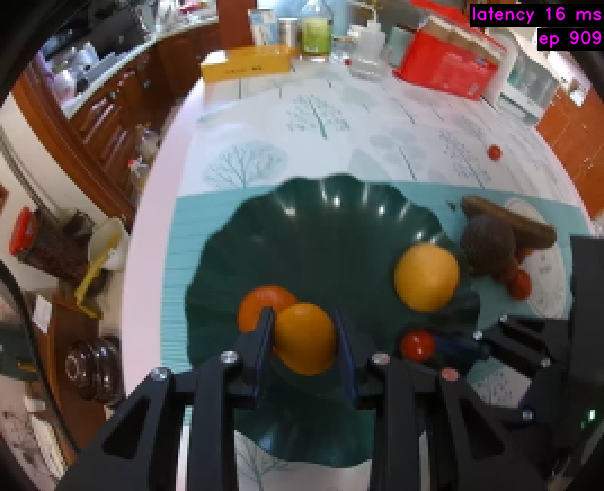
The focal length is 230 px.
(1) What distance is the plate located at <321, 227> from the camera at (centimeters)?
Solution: 20.3 centimetres
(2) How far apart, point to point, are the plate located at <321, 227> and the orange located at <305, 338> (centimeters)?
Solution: 12.1 centimetres
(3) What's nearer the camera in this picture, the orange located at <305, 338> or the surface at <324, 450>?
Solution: the orange located at <305, 338>
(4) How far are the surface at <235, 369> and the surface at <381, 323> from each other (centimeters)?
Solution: 13.4 centimetres
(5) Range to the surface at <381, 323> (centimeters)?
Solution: 17.3 centimetres
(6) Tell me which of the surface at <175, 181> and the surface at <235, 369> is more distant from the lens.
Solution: the surface at <175, 181>
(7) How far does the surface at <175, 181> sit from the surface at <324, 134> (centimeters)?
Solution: 19.6 centimetres
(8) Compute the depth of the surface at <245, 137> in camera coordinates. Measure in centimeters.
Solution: 26.8 centimetres
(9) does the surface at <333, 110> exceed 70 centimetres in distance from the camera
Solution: no
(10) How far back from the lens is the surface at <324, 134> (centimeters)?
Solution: 27.1 centimetres
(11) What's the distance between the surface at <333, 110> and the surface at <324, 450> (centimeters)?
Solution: 40.0 centimetres
